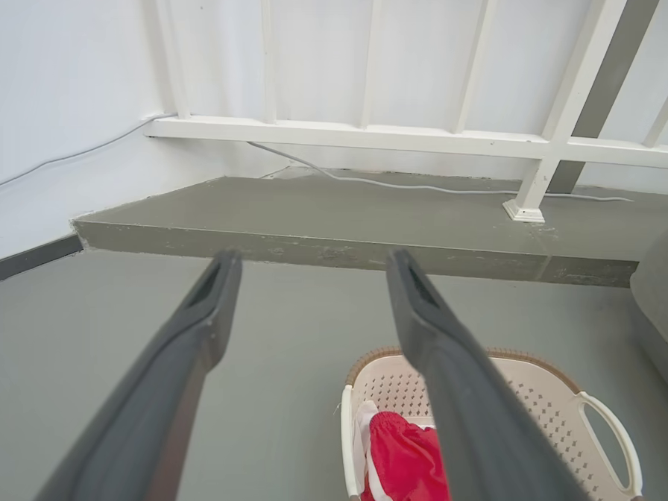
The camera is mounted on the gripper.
How far is the surface at (x=443, y=348) to the surface at (x=339, y=80) in mm? Use a full sentence. Measured in 3D, the distance from the surface at (x=443, y=348) to the surface at (x=339, y=80) is 769 mm.
If I'm looking through this camera, how far away is the surface at (x=64, y=429) in mm? Use a full sentence. The picture puts the surface at (x=64, y=429) at a depth of 490 mm.
hey which is further back, the surface at (x=443, y=348) or the surface at (x=534, y=36)
Use a full sentence. Depth comparison of the surface at (x=443, y=348) and the surface at (x=534, y=36): the farther is the surface at (x=534, y=36).
What's the 3D distance the surface at (x=186, y=147) to the surface at (x=614, y=88) in mm? Use a full sentence. The segment joining the surface at (x=186, y=147) and the surface at (x=614, y=88) has a length of 1025 mm.
Tell me the distance from the viewpoint to the surface at (x=171, y=170). In mm, please. Use a full sentence. Along the camera's viewing axis, the surface at (x=171, y=170) is 846 mm out.
Between the surface at (x=339, y=80) and the surface at (x=614, y=88), what's closest to the camera? Use a full sentence. Looking at the surface at (x=339, y=80) and the surface at (x=614, y=88), the camera sits closer to the surface at (x=339, y=80).
